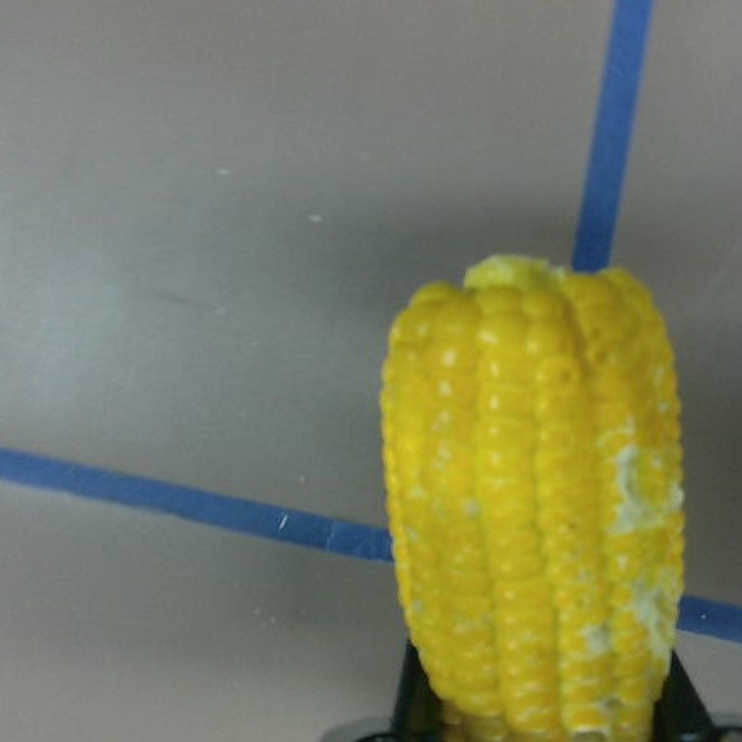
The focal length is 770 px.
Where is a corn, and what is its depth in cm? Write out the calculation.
Pixel: (532, 454)
Opposite edges: (392, 532), (682, 524)
Size in the image = sqrt((682 - 392)^2 + (532 - 524)^2) = 290 px
True size ≈ 4.8 cm
Depth = focal length * true size / size in the image = 770 * 4.8 / 290 = 12.7 cm
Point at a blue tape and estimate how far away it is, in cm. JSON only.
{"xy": [617, 99], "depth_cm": 20.7}
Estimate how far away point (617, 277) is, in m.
0.129
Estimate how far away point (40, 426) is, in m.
0.233
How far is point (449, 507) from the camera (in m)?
0.122
